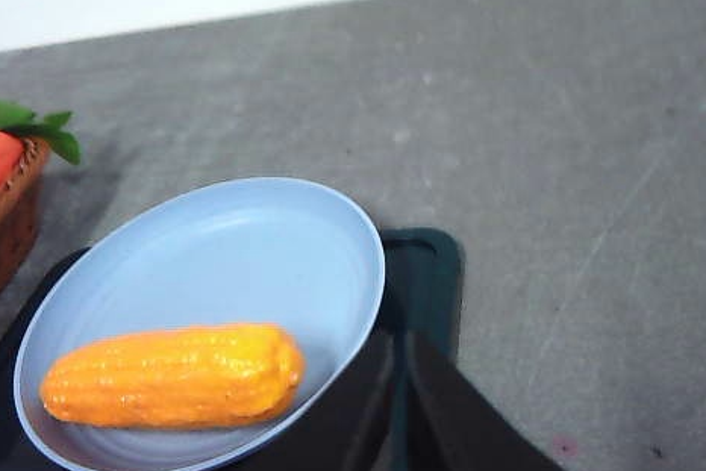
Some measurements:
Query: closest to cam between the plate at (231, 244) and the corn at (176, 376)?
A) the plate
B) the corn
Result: B
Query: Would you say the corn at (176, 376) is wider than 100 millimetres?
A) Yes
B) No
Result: B
